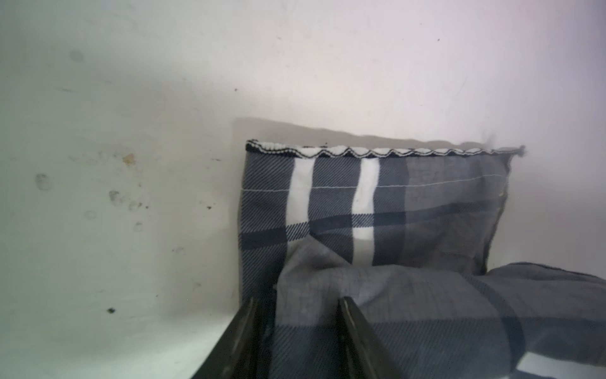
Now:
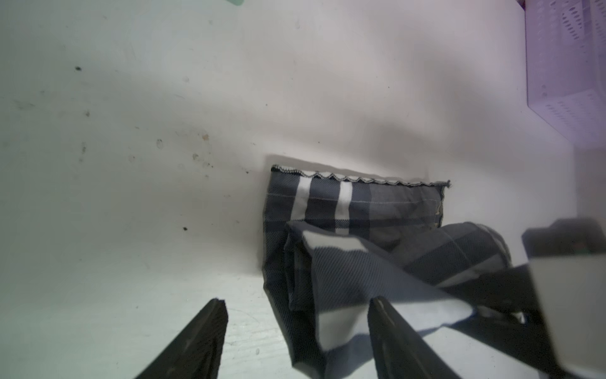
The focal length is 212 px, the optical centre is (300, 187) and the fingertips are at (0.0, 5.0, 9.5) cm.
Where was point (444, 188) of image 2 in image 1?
[513, 157]
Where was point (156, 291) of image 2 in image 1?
out of view
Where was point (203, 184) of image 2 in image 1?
[134, 237]
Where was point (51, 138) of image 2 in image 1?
out of view
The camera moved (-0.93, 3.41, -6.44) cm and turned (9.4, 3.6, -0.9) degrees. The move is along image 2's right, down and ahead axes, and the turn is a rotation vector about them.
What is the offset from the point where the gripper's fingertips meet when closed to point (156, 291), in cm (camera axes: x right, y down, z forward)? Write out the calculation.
Match in image 1: out of view, so can't triangulate
Depth ≈ 12.9 cm
Right of the camera ≈ -8.8 cm
Down from the camera ≈ 6.0 cm
From the fingertips = (right, down, depth) - fingertips = (-8.8, 6.0, 12.9) - (0.0, 5.0, 9.5) = (-8.8, 1.0, 3.4) cm
Would the fingertips close on that exact spot? no
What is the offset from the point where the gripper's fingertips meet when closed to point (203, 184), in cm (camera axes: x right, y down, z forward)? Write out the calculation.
Match in image 1: (134, 237)
Lens distortion: small
With the camera's turn undone = (134, 237) rotated by (-9.4, -3.6, 0.9) degrees = (100, 276)
Shift in x = 100 - 203 = -103 px
Pixels from centre = 100 - 300 = -200 px
Depth = (focal length × move right - pixels from centre × move ahead) / shift = (212 × (-0.93) - (-200) × (-6.44)) / (-103) = (-197.16 - 1288) / (-103) = -1485.16 / (-103) = 14.4 cm
Right of the camera = (x - centre x) × depth / focal length = (203 - 300) × 14.4 / 212 = -6.6 cm
Down from the camera = (y - centre y) × depth / focal length = (184 - 187) × 14.4 / 212 = -0.2 cm
From the fingertips = (right, down, depth) - fingertips = (-6.6, -0.2, 14.4) - (0.0, 5.0, 9.5) = (-6.6, -5.2, 4.9) cm
Would the fingertips close on that exact spot? no
